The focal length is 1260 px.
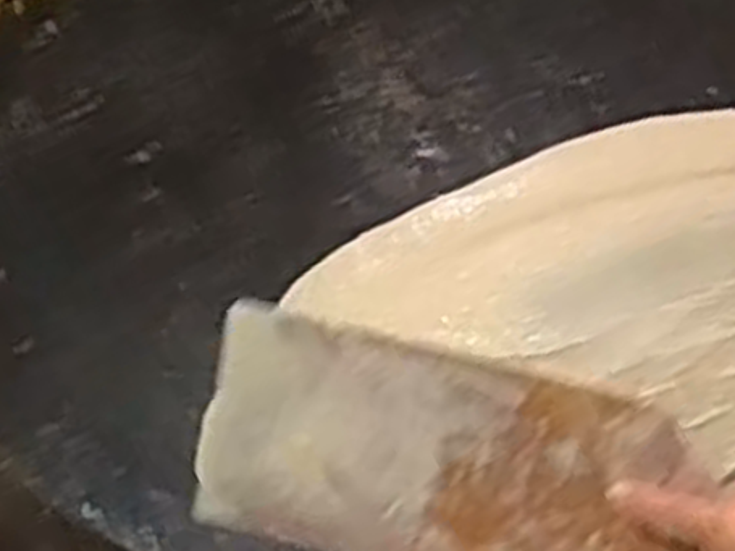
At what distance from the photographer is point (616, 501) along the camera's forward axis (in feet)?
1.761

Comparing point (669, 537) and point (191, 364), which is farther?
point (191, 364)

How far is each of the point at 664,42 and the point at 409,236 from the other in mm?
223

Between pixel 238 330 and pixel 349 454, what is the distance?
0.256ft

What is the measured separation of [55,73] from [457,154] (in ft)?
0.811

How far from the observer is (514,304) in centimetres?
66.5

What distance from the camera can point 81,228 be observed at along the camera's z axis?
71.4cm

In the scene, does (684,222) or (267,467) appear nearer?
(267,467)

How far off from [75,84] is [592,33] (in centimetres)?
31.3

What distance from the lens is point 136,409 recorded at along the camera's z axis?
25.31 inches

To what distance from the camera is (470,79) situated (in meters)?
0.774

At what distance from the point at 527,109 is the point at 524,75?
0.029 meters

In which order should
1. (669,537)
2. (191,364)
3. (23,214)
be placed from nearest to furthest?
(669,537) → (191,364) → (23,214)

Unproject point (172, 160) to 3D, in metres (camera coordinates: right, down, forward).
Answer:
(-0.107, -0.063, 0.723)

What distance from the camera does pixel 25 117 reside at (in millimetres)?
773

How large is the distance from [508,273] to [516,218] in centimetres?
3.6

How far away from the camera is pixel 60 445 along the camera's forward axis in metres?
0.633

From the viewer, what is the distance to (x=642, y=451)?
1.753ft

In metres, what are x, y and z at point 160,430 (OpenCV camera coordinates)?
(-0.101, 0.077, 0.636)

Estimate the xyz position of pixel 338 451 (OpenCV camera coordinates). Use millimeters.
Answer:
(-13, 83, 593)

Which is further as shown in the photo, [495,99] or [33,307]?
[495,99]

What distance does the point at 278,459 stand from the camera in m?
0.599

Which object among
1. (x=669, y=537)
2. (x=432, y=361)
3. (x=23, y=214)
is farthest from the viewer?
(x=23, y=214)
